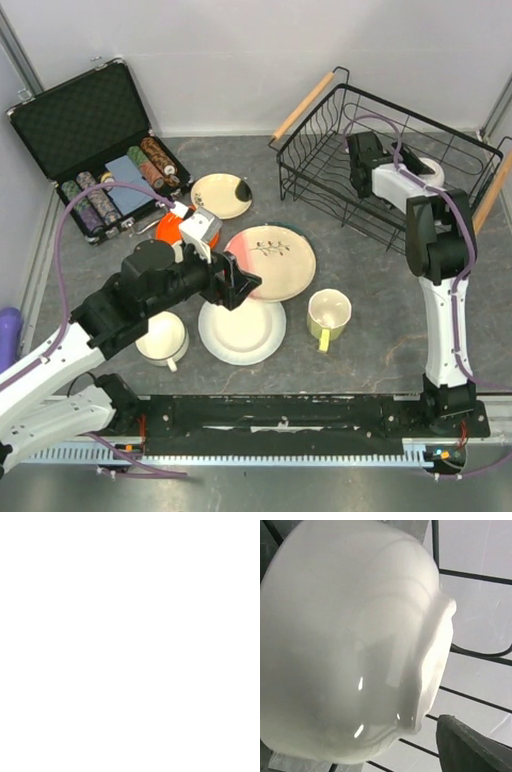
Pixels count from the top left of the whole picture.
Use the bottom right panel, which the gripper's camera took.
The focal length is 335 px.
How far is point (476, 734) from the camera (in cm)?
11.5
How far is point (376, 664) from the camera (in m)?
0.10
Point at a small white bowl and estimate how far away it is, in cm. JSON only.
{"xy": [340, 628], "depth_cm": 9.9}
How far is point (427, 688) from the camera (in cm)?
11.8
